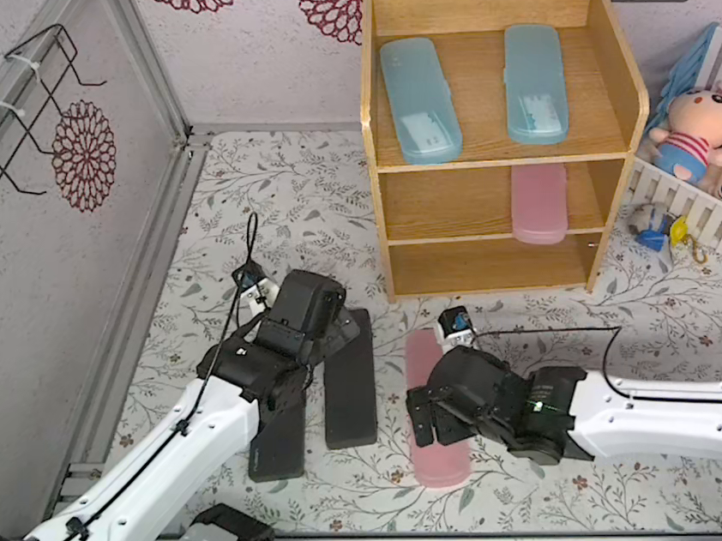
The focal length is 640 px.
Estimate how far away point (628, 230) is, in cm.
106.8
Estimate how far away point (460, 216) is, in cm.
89.1
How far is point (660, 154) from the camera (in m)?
1.045
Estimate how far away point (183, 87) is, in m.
1.214
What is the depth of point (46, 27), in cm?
84.2
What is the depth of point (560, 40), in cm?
88.0
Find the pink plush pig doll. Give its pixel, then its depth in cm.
(700, 122), 105.0 cm
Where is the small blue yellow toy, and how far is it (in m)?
(672, 230), 1.040 m
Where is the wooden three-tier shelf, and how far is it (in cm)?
(448, 231), 87.7 cm
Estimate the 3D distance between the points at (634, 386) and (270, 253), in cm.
68.7
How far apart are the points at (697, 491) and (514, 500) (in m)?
0.237
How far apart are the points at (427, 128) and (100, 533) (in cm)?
50.0
